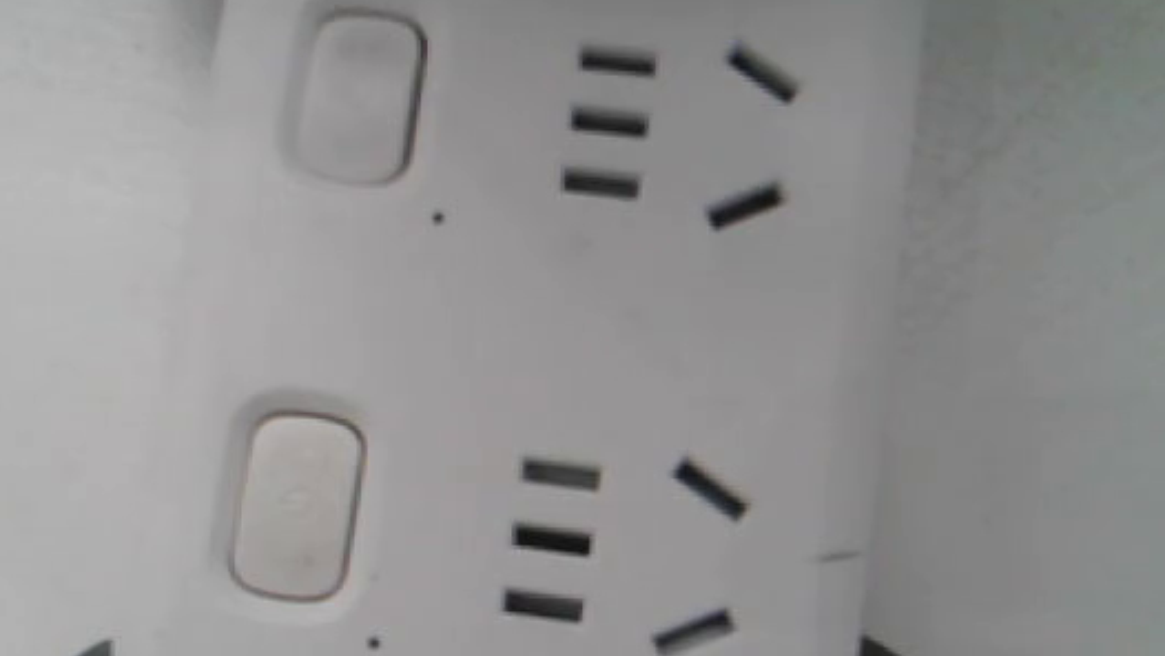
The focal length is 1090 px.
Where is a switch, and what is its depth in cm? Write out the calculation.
Pixel: (306, 457)
Edge pixels: (283, 598), (311, 416)
Span in pixels = sqrt((311 - 283)^2 + (598 - 416)^2) = 184 px
Physical span ≈ 1.7 cm
Distance from the camera = focal length * physical span / span in pixels = 1090 * 1.7 / 184 = 10.1 cm
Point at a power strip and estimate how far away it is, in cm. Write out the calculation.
Pixel: (499, 564)
Edge pixels: (172, 383), (872, 457)
Span in pixels = sqrt((872 - 172)^2 + (457 - 383)^2) = 704 px
Physical span ≈ 6.5 cm
Distance from the camera = focal length * physical span / span in pixels = 1090 * 6.5 / 704 = 10.1 cm
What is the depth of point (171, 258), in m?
0.137
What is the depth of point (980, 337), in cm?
13.2
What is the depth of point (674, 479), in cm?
9.9
